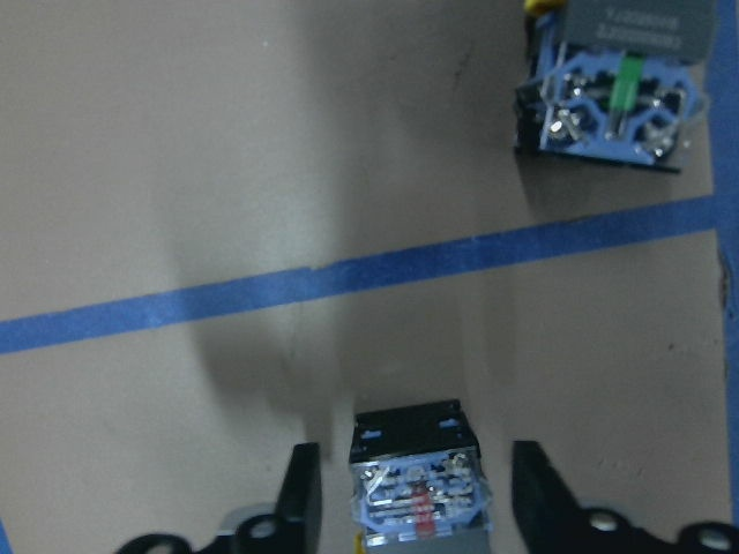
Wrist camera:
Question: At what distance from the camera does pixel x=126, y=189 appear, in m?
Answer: 0.152m.

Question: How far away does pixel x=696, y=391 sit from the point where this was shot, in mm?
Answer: 163mm.

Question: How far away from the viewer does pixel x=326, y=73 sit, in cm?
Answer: 14.6cm.

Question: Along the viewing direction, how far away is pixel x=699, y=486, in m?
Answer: 0.169m.

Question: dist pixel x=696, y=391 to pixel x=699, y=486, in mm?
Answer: 32mm.

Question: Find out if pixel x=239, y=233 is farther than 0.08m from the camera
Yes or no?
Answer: Yes.

